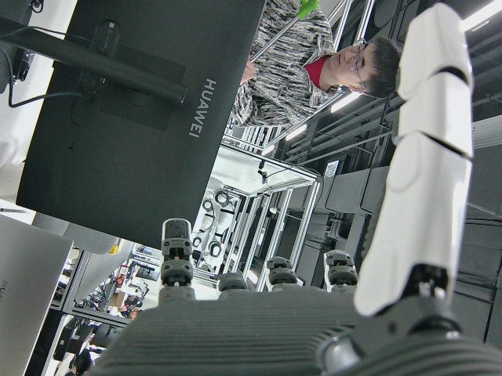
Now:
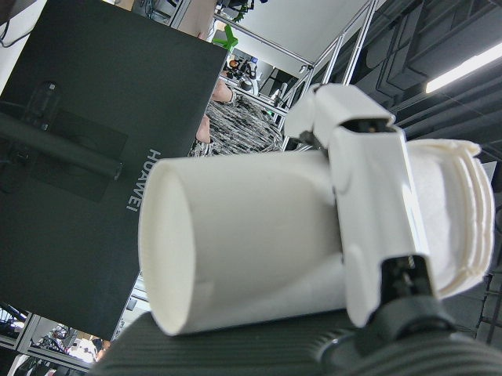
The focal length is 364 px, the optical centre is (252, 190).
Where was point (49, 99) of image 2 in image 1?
[110, 36]
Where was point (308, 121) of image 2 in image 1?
moved
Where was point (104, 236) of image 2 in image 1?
[170, 161]
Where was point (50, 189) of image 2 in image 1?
[118, 120]
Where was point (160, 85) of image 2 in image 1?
[211, 18]
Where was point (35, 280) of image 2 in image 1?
[111, 204]
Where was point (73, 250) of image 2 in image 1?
[143, 175]
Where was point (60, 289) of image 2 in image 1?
[134, 211]
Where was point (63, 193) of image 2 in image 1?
[131, 123]
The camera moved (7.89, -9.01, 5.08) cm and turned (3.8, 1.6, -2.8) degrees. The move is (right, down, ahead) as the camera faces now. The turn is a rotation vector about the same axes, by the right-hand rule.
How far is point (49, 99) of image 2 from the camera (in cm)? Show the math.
Same point in image 1: (110, 36)
Lens distortion: small
With the camera's turn undone = (110, 36) rotated by (-3.8, -1.6, 2.8) degrees = (109, 55)
Shift in x = 109 − 49 = 60 px
Pixels from centre = 109 − 252 = -143 px
Depth = (focal length × move right − pixels from centre × move ahead) ÷ shift = (364 × 7.89 − (-143) × 5.08) ÷ 60 = (2871.96 − (-726.44)) ÷ 60 = 3598.4 ÷ 60 = 60.0 cm
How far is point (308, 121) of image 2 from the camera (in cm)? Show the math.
Same point in image 1: it moved, so can't triangulate
Depth by eye ≈ 11.2 cm
